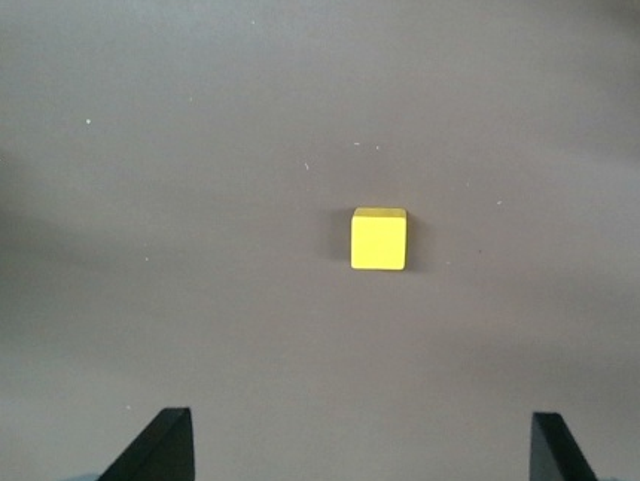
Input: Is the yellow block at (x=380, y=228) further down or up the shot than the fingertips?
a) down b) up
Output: b) up
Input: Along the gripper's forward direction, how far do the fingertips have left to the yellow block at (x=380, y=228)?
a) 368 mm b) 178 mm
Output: a) 368 mm
